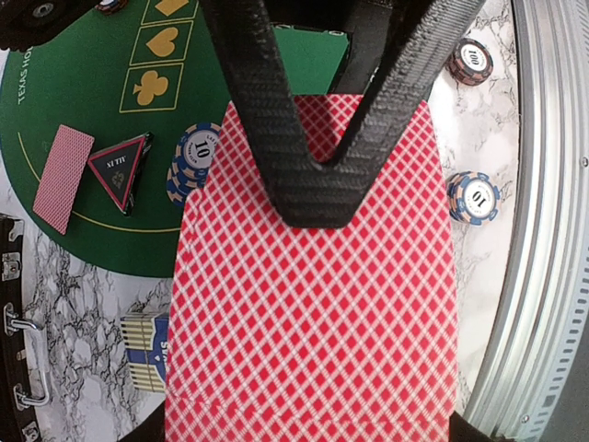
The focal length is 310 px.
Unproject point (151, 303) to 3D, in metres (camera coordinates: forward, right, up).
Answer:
(0.228, -0.121, -0.062)

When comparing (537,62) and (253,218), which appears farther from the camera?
(537,62)

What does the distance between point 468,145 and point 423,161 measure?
19.1 cm

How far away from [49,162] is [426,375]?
1.060 feet

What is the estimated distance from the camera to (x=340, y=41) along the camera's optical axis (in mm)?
220

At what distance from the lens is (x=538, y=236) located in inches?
8.87

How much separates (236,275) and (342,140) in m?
0.037

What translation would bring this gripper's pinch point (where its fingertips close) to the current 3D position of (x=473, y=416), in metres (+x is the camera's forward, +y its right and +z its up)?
(0.135, 0.165, -0.128)

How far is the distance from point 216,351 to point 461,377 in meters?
0.252

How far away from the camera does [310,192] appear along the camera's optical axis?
0.207ft

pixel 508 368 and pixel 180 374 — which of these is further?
pixel 508 368

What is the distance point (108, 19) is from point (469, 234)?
39.2 centimetres

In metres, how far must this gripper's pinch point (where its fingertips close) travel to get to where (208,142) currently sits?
0.170

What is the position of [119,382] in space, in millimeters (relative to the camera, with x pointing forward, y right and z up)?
(229, -168, -143)

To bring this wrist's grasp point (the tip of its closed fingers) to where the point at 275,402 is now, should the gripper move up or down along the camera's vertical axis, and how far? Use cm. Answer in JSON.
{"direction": "up", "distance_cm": 1.6}

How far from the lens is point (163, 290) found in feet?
0.745

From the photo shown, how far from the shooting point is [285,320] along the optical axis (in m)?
0.063

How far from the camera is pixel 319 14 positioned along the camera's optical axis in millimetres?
86

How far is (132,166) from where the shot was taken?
8.40 inches

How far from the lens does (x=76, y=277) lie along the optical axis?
0.228 m

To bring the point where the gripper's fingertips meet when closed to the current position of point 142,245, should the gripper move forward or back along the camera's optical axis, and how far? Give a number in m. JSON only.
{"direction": "forward", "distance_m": 0.132}

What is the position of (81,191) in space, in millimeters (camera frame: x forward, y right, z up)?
(225, -192, 32)

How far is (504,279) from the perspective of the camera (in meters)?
0.227

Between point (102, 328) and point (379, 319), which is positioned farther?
point (102, 328)

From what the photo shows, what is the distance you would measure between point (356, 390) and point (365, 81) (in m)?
0.094
